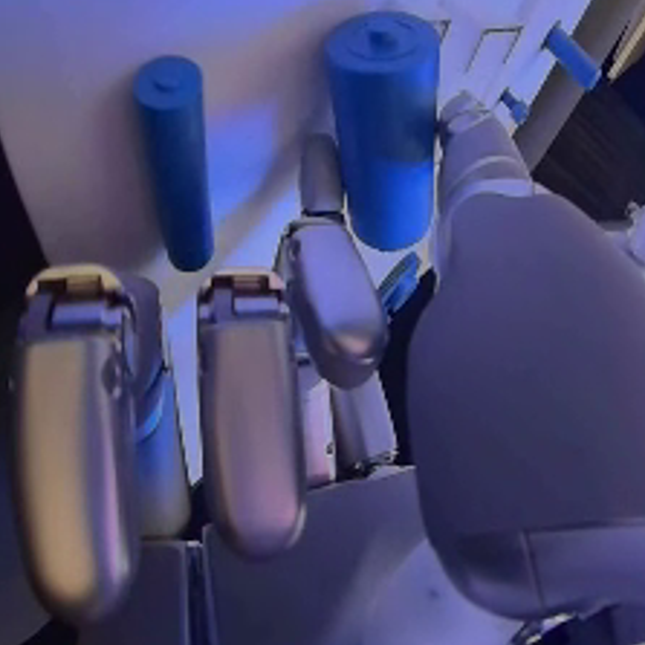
Can you tell if the spot at pixel (420,1) is more than 18 cm away from the camera? Yes or no?
Answer:
No
Please compare the spot at pixel (255,241) and the spot at pixel (169,70) and say which is nearer to the camera. Tell me briefly.
Answer:
The spot at pixel (169,70) is the nearer one.
Would you say the spot at pixel (85,206) sits under 20 cm away from the camera? Yes or no?
Answer:
Yes
In this picture, how far from the camera is the spot at pixel (325,120)? Tell me briefly.
Answer:
11 cm, roughly.
What is the distance between the spot at pixel (169,70) and the spot at pixel (325,120), measured point to point? Tell me briefly.
Answer:
About 6 cm apart.
